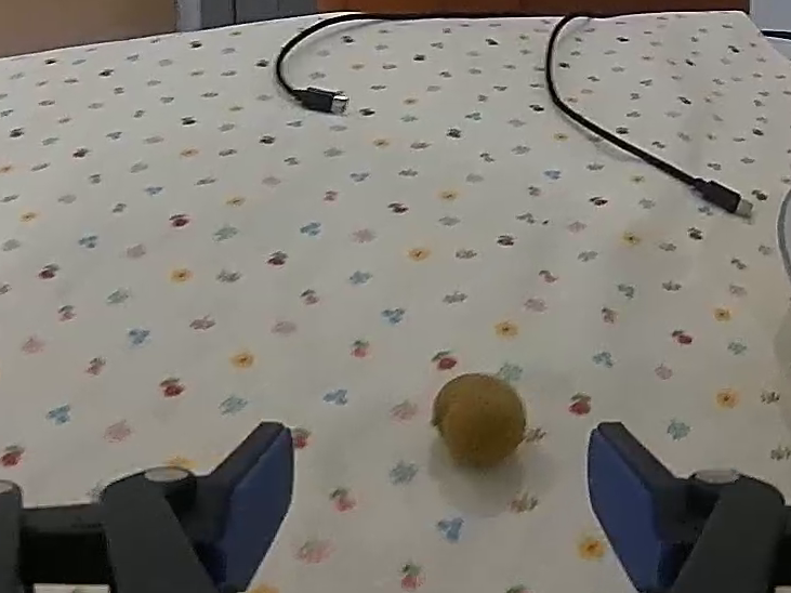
Q1. How wide does the hand have to open to take the yellow-green fruit?
A1. approx. 2.4 cm

Q2. distance from camera to the yellow-green fruit?
A2. approx. 21.7 cm

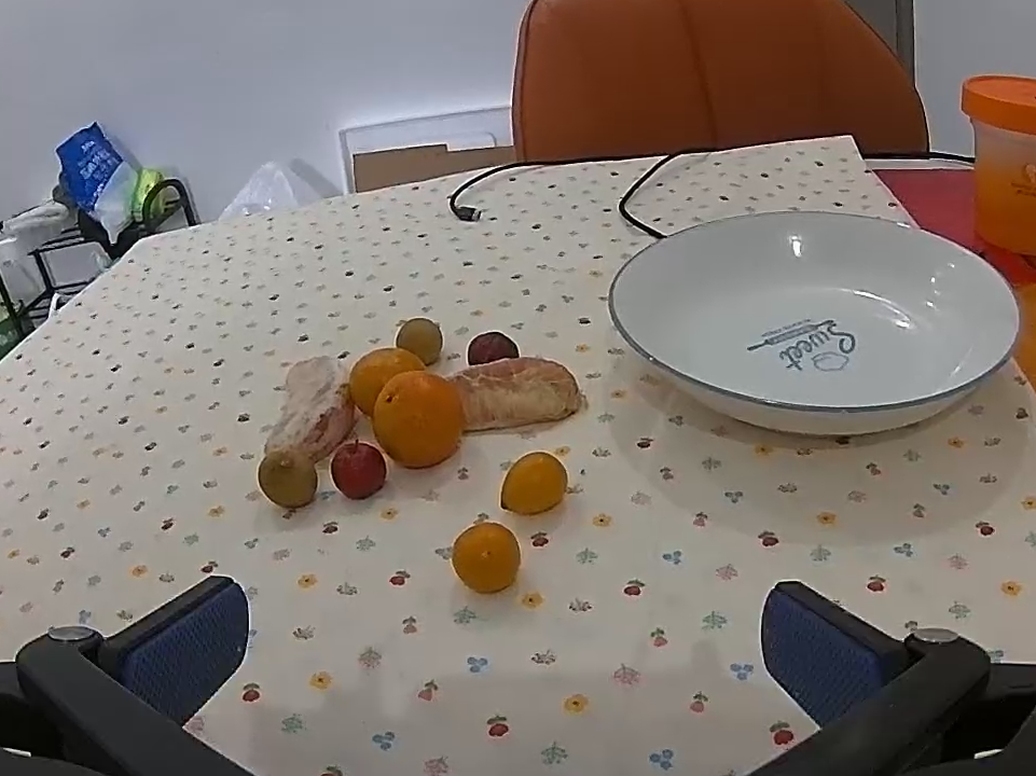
Q3. How wide does the hand have to open to take the yellow fruit at <486, 554>?
A3. approx. 2.4 cm

Q4. distance from camera to the white bowl?
A4. approx. 40.3 cm

